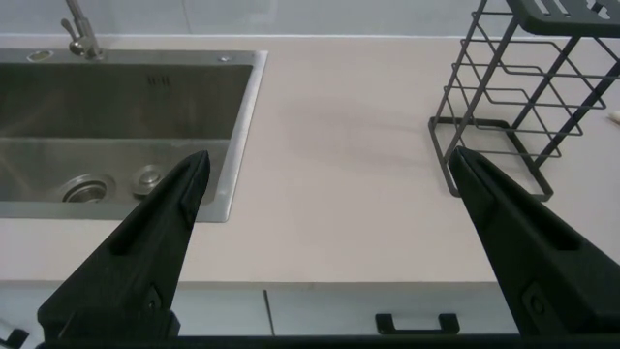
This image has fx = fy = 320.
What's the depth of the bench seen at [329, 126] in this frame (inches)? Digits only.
18.5
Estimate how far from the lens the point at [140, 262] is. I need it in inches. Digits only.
3.0
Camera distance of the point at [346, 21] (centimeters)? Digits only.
69.8
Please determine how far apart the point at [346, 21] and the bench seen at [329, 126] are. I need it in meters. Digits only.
0.357
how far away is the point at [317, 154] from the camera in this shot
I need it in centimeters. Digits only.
42.6
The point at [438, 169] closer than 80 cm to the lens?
Yes.
